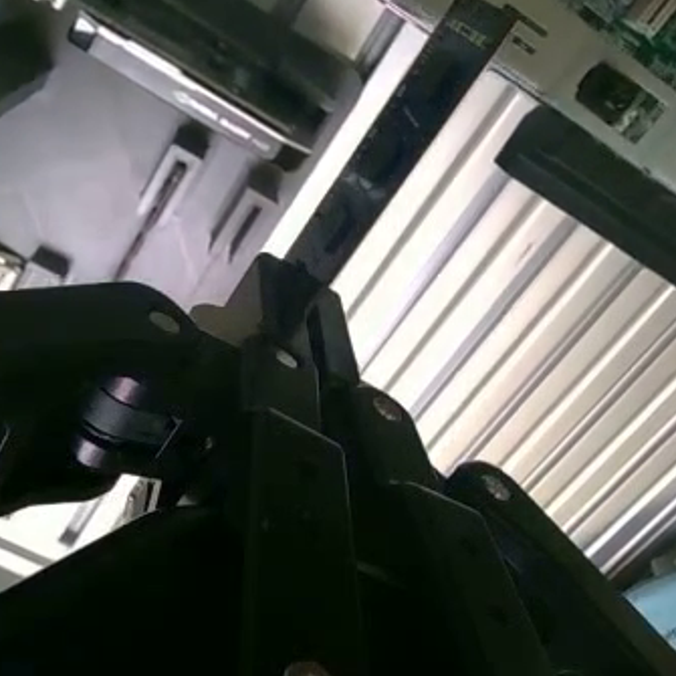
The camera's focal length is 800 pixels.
Planning a pinch grasp on the ram: how wide is it? Measure in centimetres.
A gripper closing on the ram needs an opening of about 1.0cm.
Distance, the case seen at x=584, y=57 to the desk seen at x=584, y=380? Measure in centimetres.
The straight-line distance between the case and the desk is 26.5cm.
How long is the ram please? Measure in centimetres.
The longest side of the ram is approximately 5.6cm.
